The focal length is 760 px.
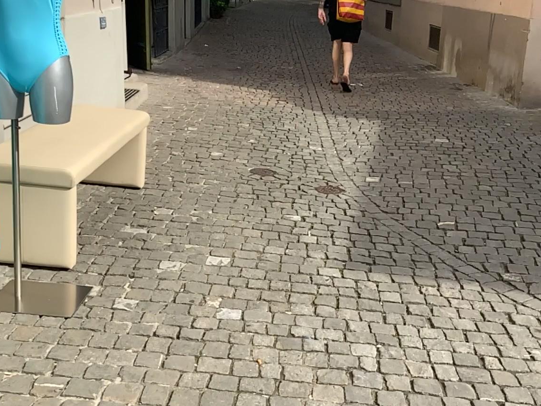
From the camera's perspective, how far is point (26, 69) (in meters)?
2.79

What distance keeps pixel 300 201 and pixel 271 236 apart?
2.32ft

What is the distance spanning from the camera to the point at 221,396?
99.7 inches

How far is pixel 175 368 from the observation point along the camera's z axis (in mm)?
2689

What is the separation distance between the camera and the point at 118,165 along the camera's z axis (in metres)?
4.45

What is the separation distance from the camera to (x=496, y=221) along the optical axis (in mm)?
4545

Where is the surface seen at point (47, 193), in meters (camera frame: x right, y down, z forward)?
(-0.98, -0.04, 3.35)

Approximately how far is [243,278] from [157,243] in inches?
22.4

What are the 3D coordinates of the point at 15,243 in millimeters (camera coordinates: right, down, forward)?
(-1057, 168, 3169)

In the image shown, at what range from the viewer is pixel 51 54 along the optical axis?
9.20ft

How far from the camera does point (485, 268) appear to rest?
152 inches

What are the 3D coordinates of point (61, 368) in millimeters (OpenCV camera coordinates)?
(-719, 569, 2632)

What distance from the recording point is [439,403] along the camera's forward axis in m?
2.60

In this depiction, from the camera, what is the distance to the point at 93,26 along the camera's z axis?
4.90 m
